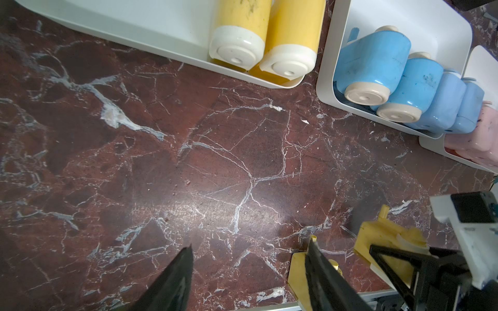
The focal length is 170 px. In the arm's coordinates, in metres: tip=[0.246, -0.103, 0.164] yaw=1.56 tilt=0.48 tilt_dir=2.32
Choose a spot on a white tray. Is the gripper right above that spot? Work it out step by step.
White tray: at (165, 27)
Spot straight below the gripper: (209, 179)
Error right in the image ≈ -0.043 m
Error up in the image ≈ 0.168 m
Image right, in the arm's axes = (cos(yaw), sin(yaw)) = (cos(1.56), sin(1.56)) = (0.011, 1.000)
Image up, in the arm's axes = (-sin(yaw), cos(yaw)) = (-1.000, 0.011)
Move = error right × image right + error up × image up = -0.043 × (0.011, 1.000) + 0.168 × (-1.000, 0.011) = (-0.168, -0.041) m
New position = tip + move = (0.246, -0.103) + (-0.168, -0.041) = (0.078, -0.144) m
Distance to move = √((-0.168)² + (-0.041)²) = 0.173 m
Lined up (within 0.02 m)? 0.173 ≥ 0.02, so no
